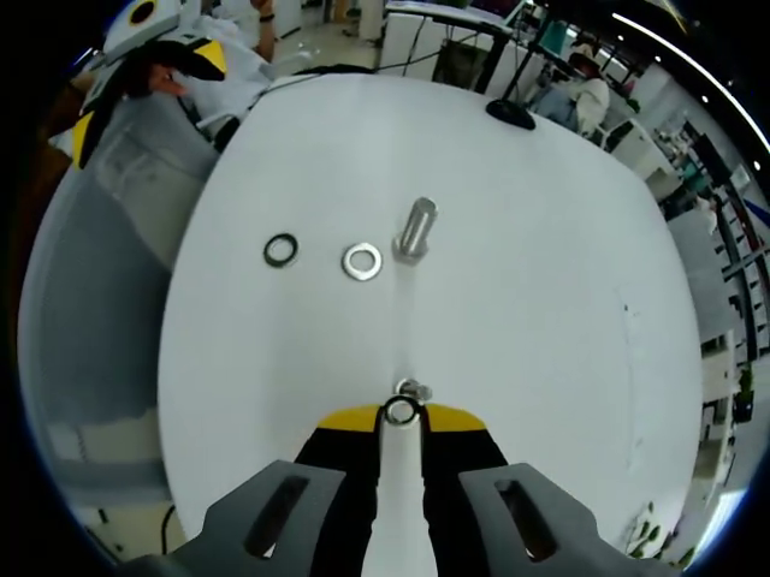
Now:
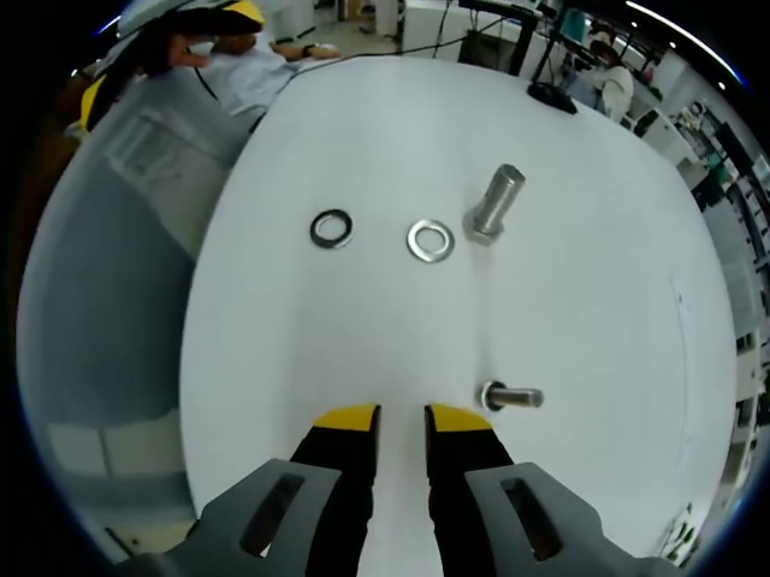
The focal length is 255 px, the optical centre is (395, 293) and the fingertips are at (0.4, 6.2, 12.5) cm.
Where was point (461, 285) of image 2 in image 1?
[386, 301]
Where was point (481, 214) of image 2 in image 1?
[406, 239]
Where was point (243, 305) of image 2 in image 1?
[210, 316]
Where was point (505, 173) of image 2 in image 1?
[421, 206]
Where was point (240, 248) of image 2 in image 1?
[207, 266]
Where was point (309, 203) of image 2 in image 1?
[264, 227]
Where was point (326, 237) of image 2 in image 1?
[276, 258]
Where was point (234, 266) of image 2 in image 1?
[202, 282]
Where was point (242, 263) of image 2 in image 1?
[209, 280]
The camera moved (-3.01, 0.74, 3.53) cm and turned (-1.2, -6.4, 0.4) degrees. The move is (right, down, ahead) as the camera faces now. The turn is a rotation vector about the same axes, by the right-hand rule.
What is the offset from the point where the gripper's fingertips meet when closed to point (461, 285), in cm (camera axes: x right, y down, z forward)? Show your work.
Match in image 1: (386, 301)
Lens distortion: small
Without the rotation = (386, 301) rotated by (1.2, 6.4, -0.4) degrees = (415, 296)
Shift in x = 415 - 461 = -46 px
Pixels from centre = 415 - 395 = 20 px
Depth = (focal length * move right - pixels from centre * move ahead) / shift = (255 * (-3.01) - 20 * 3.53) / (-46) = (-767.55 - 70.6) / (-46) = -838.15 / (-46) = 18.2 cm
Right of the camera = (x - centre x) * depth / focal length = (461 - 395) * 18.2 / 255 = 4.7 cm
Down from the camera = (y - centre y) * depth / focal length = (285 - 293) * 18.2 / 255 = -0.6 cm
Offset = (right, down, depth) - fingertips = (4.7, -0.6, 18.2) - (0.4, 6.2, 12.5) = (4.3, -6.8, 5.7) cm
Between the fingers? no
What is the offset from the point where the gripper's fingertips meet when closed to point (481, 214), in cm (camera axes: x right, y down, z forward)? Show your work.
Match in image 1: (406, 239)
Lens distortion: too large to triangulate
Depth by eye: about 17.0 cm
Right of the camera: about 6.2 cm
Down from the camera: about -5.7 cm
Offset = (right, down, depth) - fingertips = (6.2, -5.7, 17.0) - (0.4, 6.2, 12.5) = (5.8, -11.9, 4.5) cm
Between the fingers? no
